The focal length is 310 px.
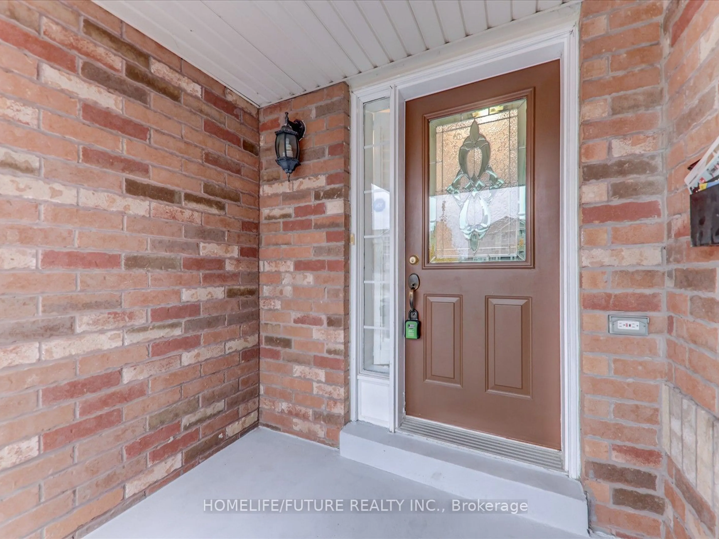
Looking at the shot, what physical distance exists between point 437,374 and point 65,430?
185 centimetres

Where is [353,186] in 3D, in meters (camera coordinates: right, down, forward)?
(-0.04, -0.56, 2.06)

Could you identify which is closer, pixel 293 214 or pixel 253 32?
pixel 253 32

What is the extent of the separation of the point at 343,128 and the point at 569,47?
1262mm

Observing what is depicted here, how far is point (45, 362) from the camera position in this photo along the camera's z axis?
4.25ft

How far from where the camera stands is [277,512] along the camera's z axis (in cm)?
151

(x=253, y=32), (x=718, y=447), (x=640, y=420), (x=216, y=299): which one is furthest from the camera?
(x=216, y=299)

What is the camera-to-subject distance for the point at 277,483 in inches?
66.7

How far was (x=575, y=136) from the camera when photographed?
1.48 m

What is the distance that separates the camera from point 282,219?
2228 millimetres

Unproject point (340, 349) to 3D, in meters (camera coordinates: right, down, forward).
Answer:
(-0.12, 0.52, 1.99)

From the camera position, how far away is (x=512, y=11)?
1.48 meters

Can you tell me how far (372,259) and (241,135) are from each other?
1.27 m

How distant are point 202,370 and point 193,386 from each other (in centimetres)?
10

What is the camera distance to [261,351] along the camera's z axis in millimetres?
2303

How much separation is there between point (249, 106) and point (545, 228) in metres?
2.13

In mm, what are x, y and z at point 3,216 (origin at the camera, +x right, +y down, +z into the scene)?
(-1361, -201, 1204)

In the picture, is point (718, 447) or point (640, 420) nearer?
point (718, 447)

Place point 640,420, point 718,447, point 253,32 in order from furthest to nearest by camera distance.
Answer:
1. point 253,32
2. point 640,420
3. point 718,447

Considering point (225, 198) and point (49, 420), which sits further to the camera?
point (225, 198)

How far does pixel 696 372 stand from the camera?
1.06 m

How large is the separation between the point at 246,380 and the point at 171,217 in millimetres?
1203

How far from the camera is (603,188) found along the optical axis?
137 cm
